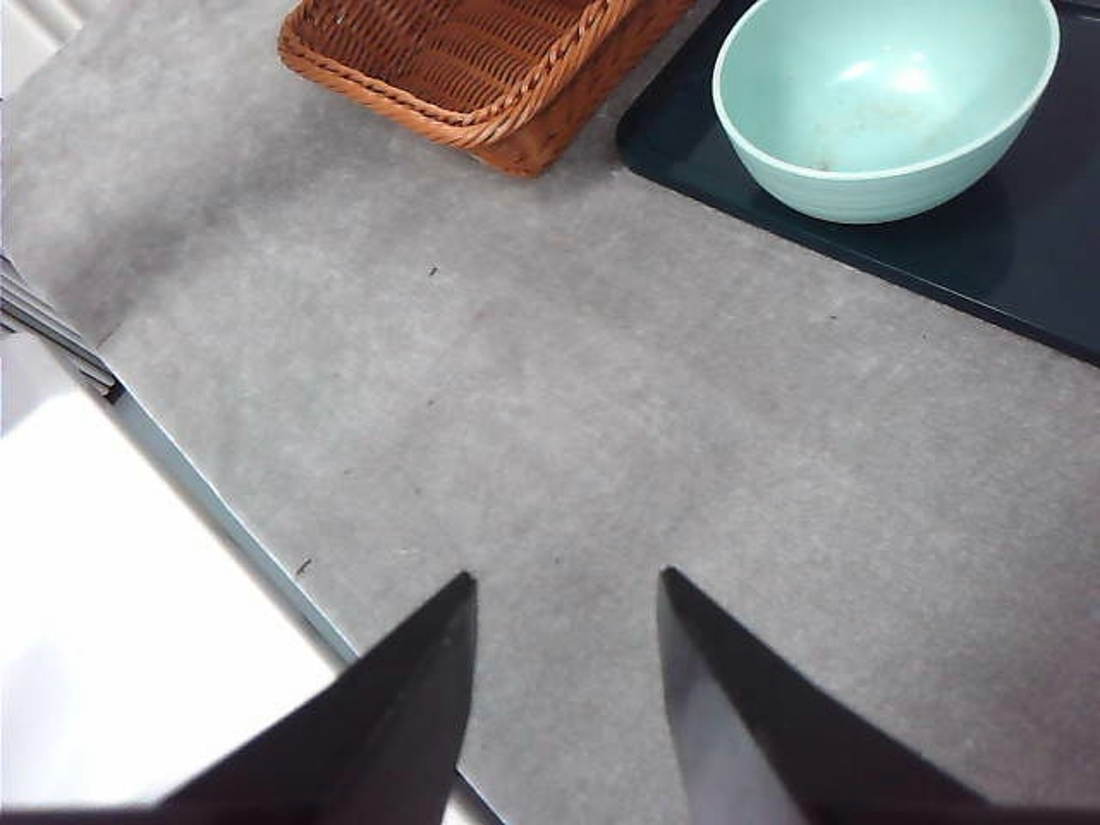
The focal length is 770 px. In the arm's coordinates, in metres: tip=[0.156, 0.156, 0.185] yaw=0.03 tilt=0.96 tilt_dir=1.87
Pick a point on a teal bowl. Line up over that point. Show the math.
Teal bowl: at (865, 110)
Where the gripper would land: (741, 743)
Offset right in the picture ≈ 0.086 m
Offset up in the picture ≈ 0.255 m
Picture right, in the arm's axes = (cos(yaw), sin(yaw)) = (cos(0.03), sin(0.03)) = (1.000, 0.030)
Picture up, in the arm's axes = (-sin(yaw), cos(yaw)) = (-0.030, 1.000)
Move = offset right * picture right + offset up * picture up = 0.086 * (1.000, 0.030) + 0.255 * (-0.030, 1.000) = (0.078, 0.258) m
Goal = tip + move = (0.156, 0.156) + (0.078, 0.258) = (0.234, 0.414) m
Distance to move = sqrt(0.078^2 + 0.258^2) = 0.270 m
Already lined up (within 0.02 m)? 0.270 >= 0.02, so no
